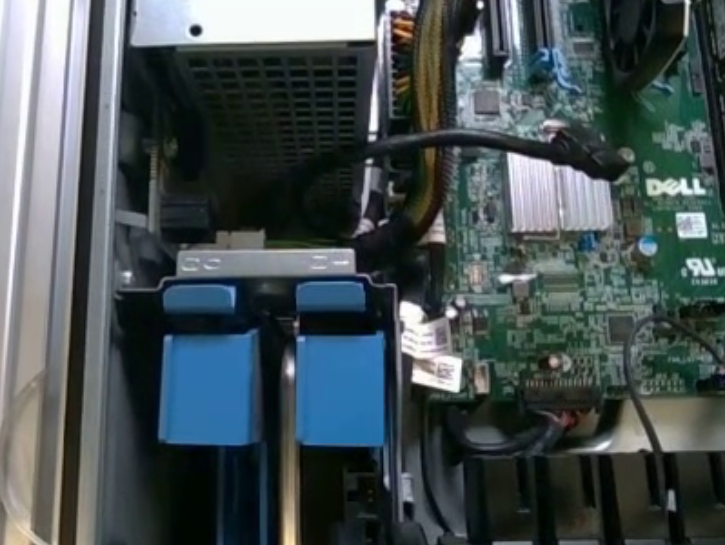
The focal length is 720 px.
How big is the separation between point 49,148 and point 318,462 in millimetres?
258

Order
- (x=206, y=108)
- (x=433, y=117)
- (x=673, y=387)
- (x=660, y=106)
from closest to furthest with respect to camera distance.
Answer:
(x=206, y=108)
(x=433, y=117)
(x=673, y=387)
(x=660, y=106)

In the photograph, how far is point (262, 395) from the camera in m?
0.18

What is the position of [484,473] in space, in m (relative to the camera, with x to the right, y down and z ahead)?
(0.039, 0.064, 0.231)

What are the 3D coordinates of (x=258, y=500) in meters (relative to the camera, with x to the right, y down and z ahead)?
(-0.027, 0.059, 0.183)

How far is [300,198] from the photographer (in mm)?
269

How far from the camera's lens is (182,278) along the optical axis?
0.571ft

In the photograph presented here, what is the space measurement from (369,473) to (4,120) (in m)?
0.29

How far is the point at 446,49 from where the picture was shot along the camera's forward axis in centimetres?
25.4

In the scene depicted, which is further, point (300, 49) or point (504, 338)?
point (504, 338)

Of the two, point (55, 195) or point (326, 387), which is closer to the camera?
point (326, 387)

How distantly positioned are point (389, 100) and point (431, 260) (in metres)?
0.08

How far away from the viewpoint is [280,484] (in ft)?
0.57

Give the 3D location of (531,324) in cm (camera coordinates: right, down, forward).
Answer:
(7.3, 2.3, 31.6)

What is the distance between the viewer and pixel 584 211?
317mm

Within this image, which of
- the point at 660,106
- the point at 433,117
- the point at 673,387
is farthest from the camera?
the point at 660,106

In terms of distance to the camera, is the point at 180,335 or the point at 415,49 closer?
the point at 180,335

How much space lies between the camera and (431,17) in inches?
10.00

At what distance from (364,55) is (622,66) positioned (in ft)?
0.58

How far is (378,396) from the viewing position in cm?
17.2

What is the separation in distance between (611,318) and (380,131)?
5.22 inches

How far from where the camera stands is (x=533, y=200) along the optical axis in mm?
319

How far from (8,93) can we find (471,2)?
0.24m
